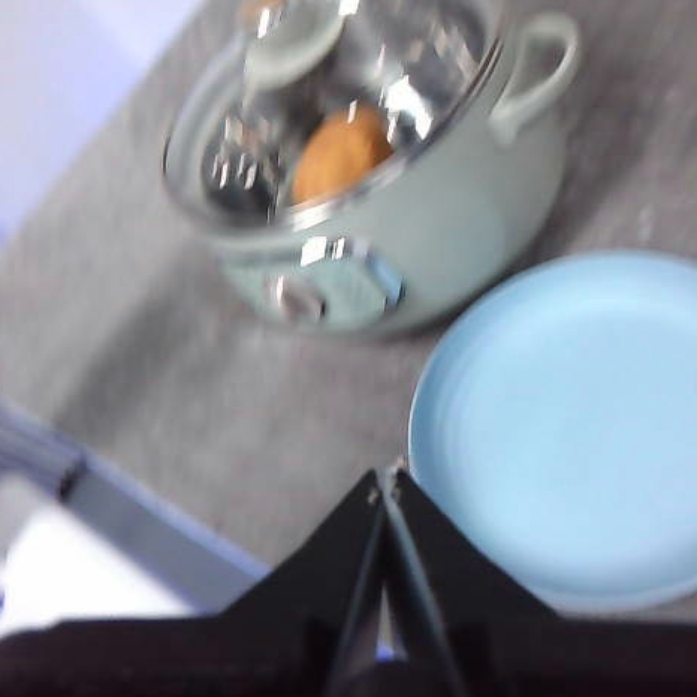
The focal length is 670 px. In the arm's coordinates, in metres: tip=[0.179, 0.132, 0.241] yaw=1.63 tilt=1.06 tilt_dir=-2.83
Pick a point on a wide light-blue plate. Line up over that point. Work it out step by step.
Wide light-blue plate: at (610, 418)
Where the gripper would land: (590, 695)
Gap right in the picture ~ 0.035 m
Gap up in the picture ~ 0.131 m
Picture right, in the arm's axes = (cos(yaw), sin(yaw)) = (cos(1.63), sin(1.63)) = (-0.059, 0.998)
Picture up, in the arm's axes = (-sin(yaw), cos(yaw)) = (-0.998, -0.059)
Move = gap right * picture right + gap up * picture up = 0.035 * (-0.059, 0.998) + 0.131 * (-0.998, -0.059) = (-0.133, 0.027) m
New position = tip + move = (0.179, 0.132) + (-0.133, 0.027) = (0.046, 0.159) m
Distance to move = sqrt((-0.133)**2 + 0.027**2) = 0.136 m
Lined up before moving (within 0.02 m)? 0.136 >= 0.02, so no
